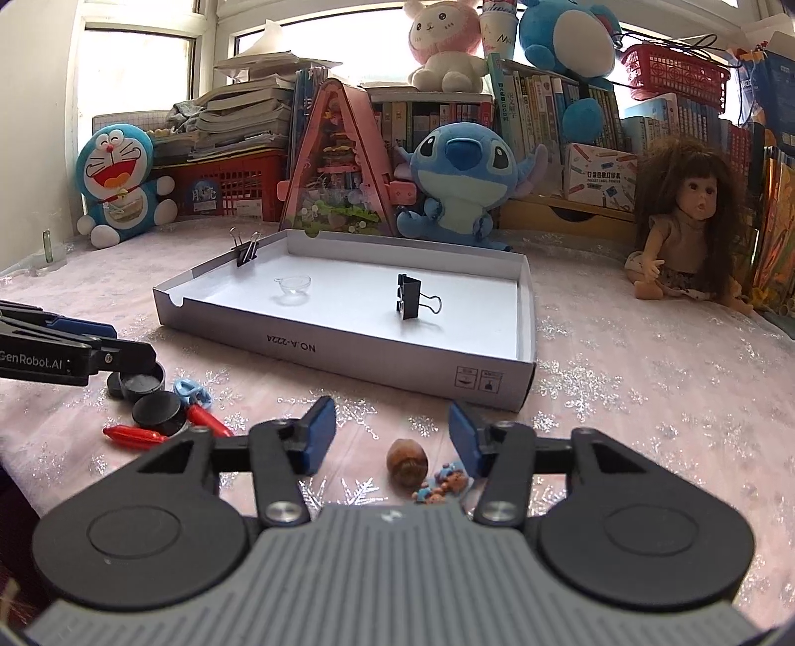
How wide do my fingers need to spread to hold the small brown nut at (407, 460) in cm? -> ~1.9cm
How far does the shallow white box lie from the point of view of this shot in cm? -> ~42.2cm
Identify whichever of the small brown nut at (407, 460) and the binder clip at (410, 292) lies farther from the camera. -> The binder clip
